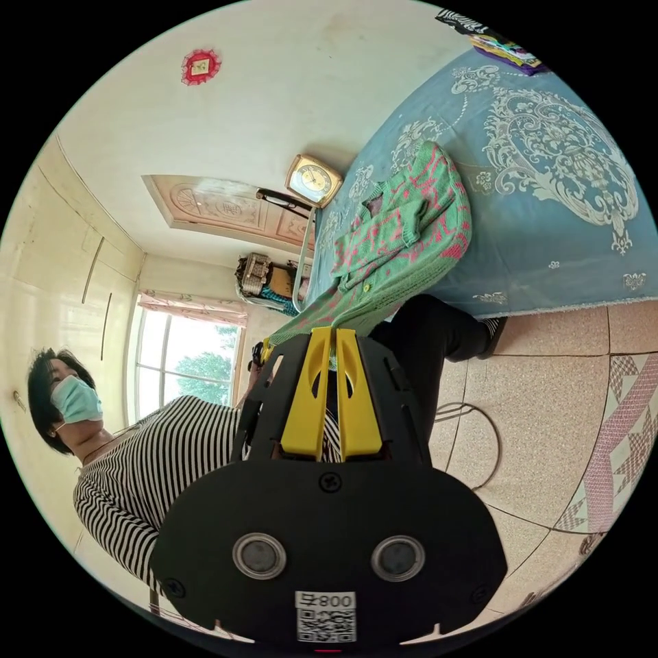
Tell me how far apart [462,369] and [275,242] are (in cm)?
220.3

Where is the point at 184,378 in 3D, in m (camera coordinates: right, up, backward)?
(-2.496, -0.747, -2.658)

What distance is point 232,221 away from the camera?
1678 millimetres

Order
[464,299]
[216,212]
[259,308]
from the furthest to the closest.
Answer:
[259,308]
[216,212]
[464,299]

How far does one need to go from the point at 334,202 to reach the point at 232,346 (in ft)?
8.90

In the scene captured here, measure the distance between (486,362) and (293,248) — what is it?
2202 millimetres

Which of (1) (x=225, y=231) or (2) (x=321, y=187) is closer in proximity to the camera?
(2) (x=321, y=187)

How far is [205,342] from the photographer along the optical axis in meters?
2.77

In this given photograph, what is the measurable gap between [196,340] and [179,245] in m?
1.53

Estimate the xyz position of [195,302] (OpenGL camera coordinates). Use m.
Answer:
(-2.067, 0.477, -2.477)

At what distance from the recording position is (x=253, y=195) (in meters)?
1.28

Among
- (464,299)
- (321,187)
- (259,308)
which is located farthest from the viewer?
(259,308)

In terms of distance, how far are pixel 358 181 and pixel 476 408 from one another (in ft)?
3.66

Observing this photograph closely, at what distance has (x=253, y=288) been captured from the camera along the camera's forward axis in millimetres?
2260

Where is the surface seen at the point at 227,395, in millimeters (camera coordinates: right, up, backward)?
(-1789, -1066, -2941)

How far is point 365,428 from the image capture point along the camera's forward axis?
2.57 inches

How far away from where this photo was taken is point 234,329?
114.19 inches

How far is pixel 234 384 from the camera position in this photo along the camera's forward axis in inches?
110.18

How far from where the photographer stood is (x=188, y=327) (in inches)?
105.14

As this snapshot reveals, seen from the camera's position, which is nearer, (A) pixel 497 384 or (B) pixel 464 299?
(B) pixel 464 299

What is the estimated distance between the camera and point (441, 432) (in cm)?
70.5

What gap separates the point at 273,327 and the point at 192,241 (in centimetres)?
174.4
